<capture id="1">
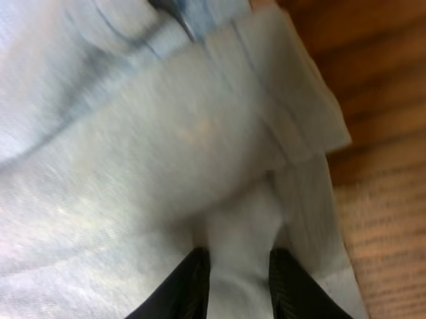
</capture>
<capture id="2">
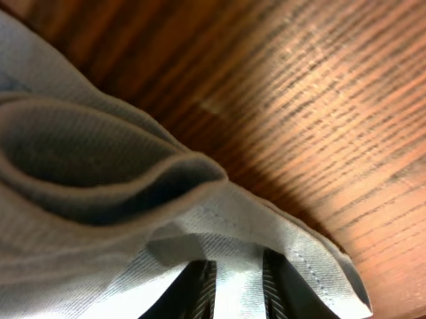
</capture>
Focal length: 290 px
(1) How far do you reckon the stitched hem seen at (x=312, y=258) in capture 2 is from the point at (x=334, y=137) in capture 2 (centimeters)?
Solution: 4.6
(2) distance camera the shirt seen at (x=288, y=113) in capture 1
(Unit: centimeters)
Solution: 7.1
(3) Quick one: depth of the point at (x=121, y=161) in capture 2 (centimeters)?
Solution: 6.6
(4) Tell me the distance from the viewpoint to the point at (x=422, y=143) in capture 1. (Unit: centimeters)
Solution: 6.7
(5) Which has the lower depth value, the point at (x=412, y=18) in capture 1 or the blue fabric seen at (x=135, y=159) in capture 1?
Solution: point at (x=412, y=18) in capture 1
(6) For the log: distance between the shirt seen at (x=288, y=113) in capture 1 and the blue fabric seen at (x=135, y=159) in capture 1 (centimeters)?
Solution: 4.4
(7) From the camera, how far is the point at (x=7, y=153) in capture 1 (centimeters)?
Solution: 9.5
